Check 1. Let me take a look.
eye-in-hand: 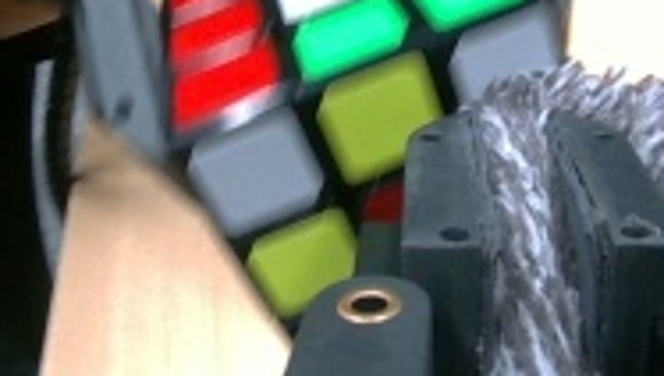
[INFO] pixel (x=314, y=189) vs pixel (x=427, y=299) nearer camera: pixel (x=427, y=299)
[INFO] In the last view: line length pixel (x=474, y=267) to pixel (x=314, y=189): 4 centimeters
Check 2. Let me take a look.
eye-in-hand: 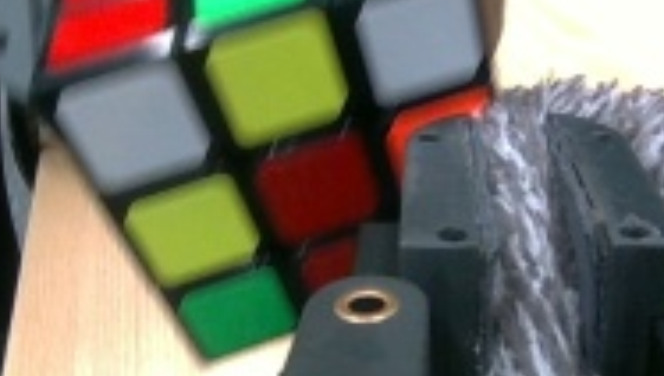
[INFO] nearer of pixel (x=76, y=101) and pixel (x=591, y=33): pixel (x=76, y=101)
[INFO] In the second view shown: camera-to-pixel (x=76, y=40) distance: 10 centimeters
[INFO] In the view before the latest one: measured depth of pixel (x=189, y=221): 32 centimeters
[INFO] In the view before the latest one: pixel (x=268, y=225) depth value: 12 centimeters
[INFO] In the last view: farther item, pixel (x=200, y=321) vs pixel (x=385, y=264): pixel (x=200, y=321)
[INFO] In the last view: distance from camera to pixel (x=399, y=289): 7 centimeters
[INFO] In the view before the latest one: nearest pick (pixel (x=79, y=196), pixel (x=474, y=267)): pixel (x=474, y=267)
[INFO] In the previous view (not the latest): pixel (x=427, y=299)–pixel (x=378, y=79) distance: 4 centimeters
